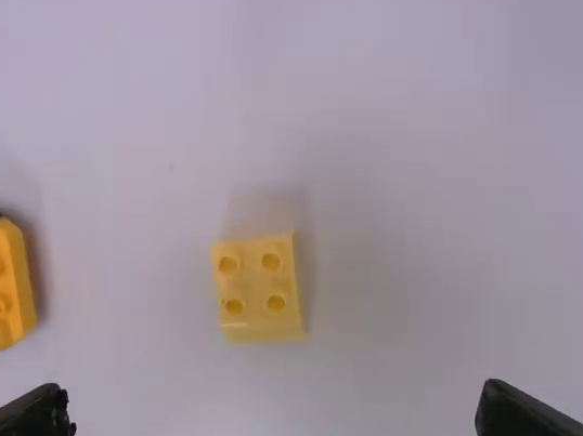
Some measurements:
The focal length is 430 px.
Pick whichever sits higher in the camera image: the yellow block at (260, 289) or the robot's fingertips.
the yellow block at (260, 289)
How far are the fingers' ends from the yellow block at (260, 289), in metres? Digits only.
0.068
